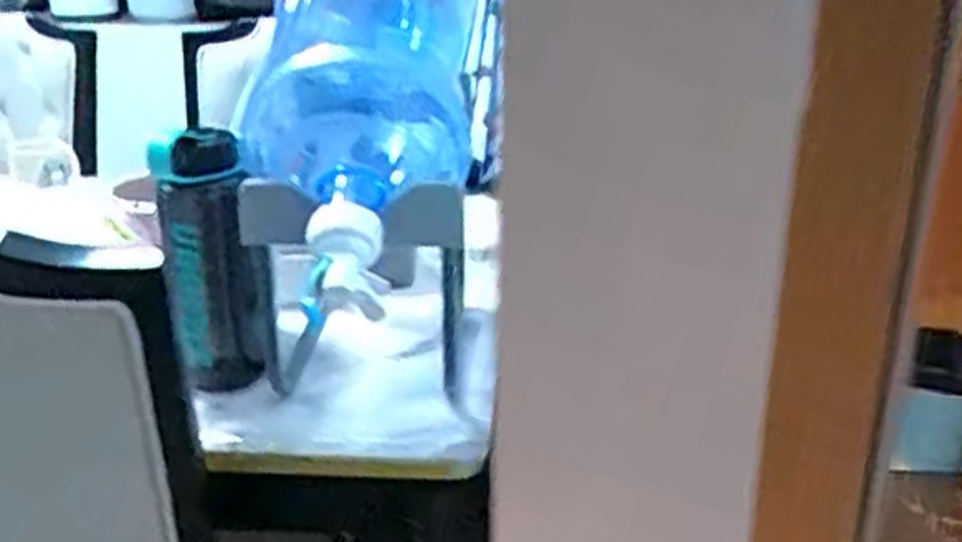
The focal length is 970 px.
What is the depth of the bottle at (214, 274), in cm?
91.5
